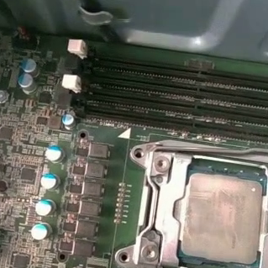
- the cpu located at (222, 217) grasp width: 0.039 m
